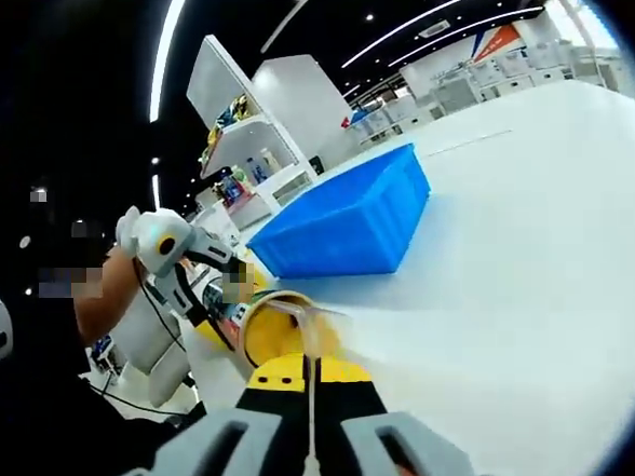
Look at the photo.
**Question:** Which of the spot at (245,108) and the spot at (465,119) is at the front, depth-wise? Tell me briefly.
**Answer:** The nearer one is the spot at (465,119).

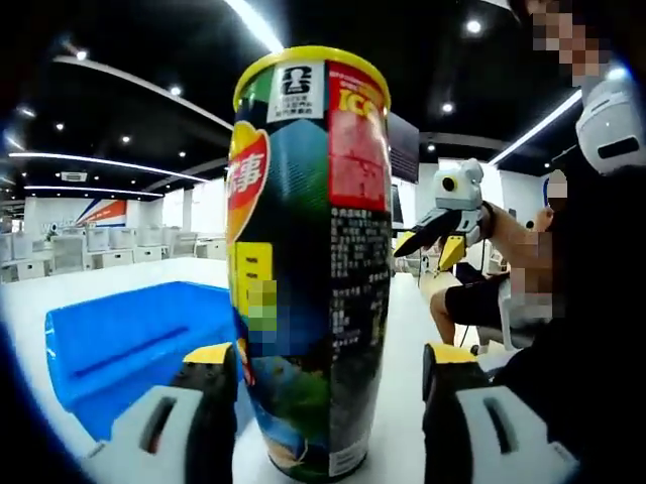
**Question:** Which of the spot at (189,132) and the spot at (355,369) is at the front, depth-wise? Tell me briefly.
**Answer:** The nearer one is the spot at (355,369).

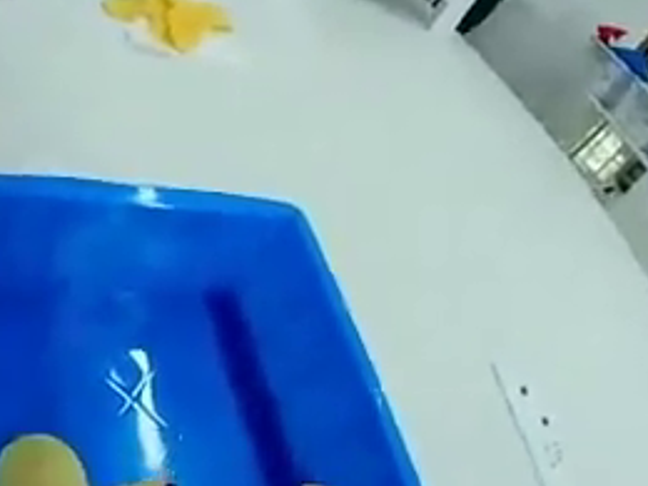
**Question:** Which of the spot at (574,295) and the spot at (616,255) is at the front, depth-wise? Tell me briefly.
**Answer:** The nearer one is the spot at (574,295).

